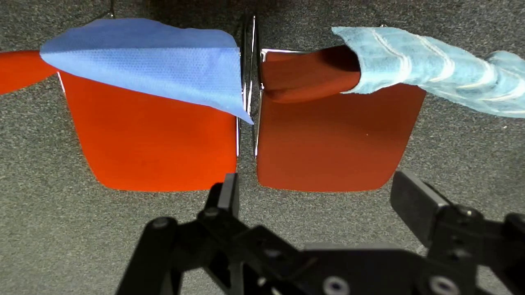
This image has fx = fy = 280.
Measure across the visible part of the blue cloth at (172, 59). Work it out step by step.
Physical span ~ 25.7 cm
Endpoints: (67, 30), (240, 78)
Span in the image = sqrt((240 - 67)**2 + (78 - 30)**2) = 180 px
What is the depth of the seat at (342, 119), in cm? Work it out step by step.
Physical span ~ 43.4 cm
Endpoints: (259, 114), (414, 124)
Span in the image = sqrt((414 - 259)**2 + (124 - 114)**2) = 155 px
Distance from the camera = focal length * physical span / span in the image = 280 * 43.4 / 155 = 78.4 cm
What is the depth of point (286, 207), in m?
1.59
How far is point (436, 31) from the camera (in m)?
1.08
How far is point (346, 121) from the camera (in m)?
0.78
